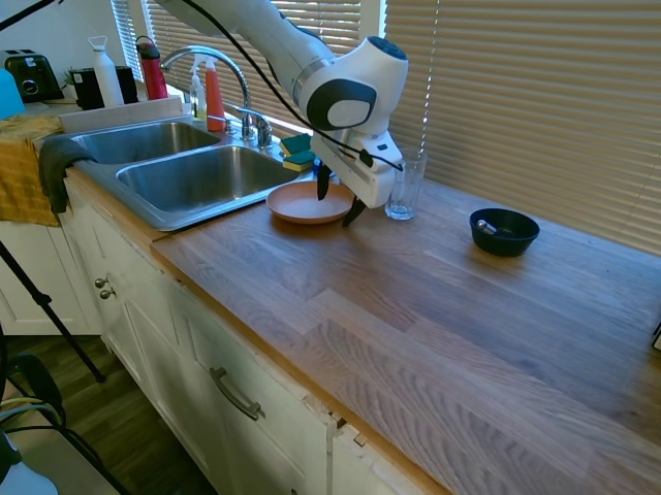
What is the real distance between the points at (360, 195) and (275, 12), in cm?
31.6
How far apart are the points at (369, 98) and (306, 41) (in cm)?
13.1
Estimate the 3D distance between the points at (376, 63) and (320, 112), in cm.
10.6
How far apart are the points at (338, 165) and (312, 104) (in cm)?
19.9
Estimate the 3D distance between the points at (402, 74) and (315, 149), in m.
0.246
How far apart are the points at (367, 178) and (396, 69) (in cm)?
18.7
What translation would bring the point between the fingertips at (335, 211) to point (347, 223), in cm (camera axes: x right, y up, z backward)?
2.4, -2.6, 4.0
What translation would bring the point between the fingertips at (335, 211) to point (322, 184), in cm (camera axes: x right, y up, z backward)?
-2.5, 5.5, 1.8
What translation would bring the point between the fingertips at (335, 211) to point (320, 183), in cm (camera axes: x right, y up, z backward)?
-3.0, 5.8, 1.3
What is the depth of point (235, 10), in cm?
40.7
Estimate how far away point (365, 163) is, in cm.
67.3
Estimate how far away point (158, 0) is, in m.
0.404
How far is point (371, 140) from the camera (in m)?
0.667
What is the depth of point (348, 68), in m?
0.564
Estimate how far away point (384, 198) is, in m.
0.711
